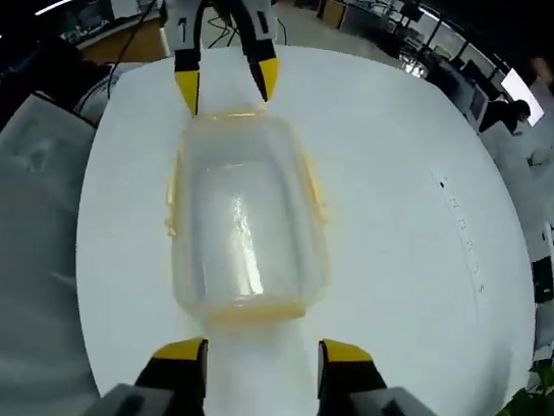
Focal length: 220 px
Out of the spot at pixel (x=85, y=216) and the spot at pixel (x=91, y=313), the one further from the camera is the spot at pixel (x=85, y=216).
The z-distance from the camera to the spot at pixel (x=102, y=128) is 27.2 cm.
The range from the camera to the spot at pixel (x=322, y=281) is 21.0 cm.
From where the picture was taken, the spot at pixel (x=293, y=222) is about 23.5 cm away.
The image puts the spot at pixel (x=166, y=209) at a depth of 22.1 cm.
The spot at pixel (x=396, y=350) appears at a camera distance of 18.4 cm.
